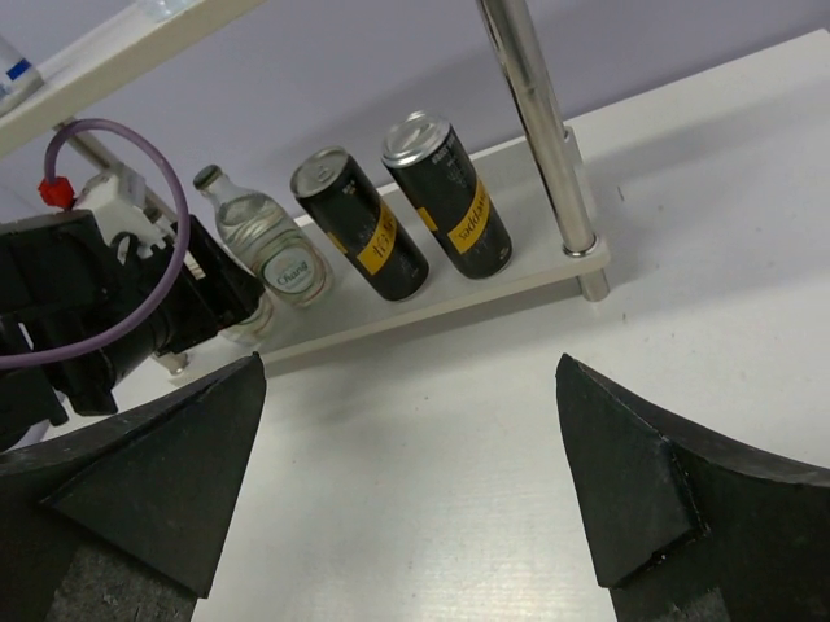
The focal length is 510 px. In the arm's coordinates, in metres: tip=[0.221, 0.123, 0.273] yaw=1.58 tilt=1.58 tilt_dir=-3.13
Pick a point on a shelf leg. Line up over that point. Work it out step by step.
Shelf leg: at (568, 213)
Going straight down, the gripper lands at: (601, 573)
Offset right in the image ≈ 0.044 m, ignoring height (the point only appears left of the landing spot because of the viewpoint)
Offset up in the image ≈ 0.226 m
Image right, in the arm's axes = (cos(yaw), sin(yaw)) = (cos(1.58), sin(1.58)) = (-0.009, 1.000)
Image up, in the arm's axes = (-sin(yaw), cos(yaw)) = (-1.000, -0.009)
Move = offset right · image right + offset up · image up = 0.044 · (-0.009, 1.000) + 0.226 · (-1.000, -0.009) = (-0.226, 0.042) m
New position = tip + move = (0.221, 0.123) + (-0.226, 0.042) = (-0.005, 0.165) m
Distance to move = √((-0.226)² + 0.042²) = 0.230 m
Lined up before the move (within 0.02 m)? 0.230 ≥ 0.02, so no
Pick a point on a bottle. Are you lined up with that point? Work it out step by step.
Bottle: at (261, 233)
Going straight down, the gripper lands at: (601, 573)
Offset right in the image ≈ -0.218 m
Offset up in the image ≈ 0.272 m
Image right, in the arm's axes = (cos(yaw), sin(yaw)) = (cos(1.58), sin(1.58)) = (-0.009, 1.000)
Image up, in the arm's axes = (-sin(yaw), cos(yaw)) = (-1.000, -0.009)
Move = offset right · image right + offset up · image up = -0.218 · (-0.009, 1.000) + 0.272 · (-1.000, -0.009) = (-0.270, -0.220) m
New position = tip + move = (0.221, 0.123) + (-0.270, -0.220) = (-0.049, -0.097) m
Distance to move = √((-0.270)² + (-0.220)²) = 0.348 m
Lined up (within 0.02 m)? 0.348 ≥ 0.02, so no
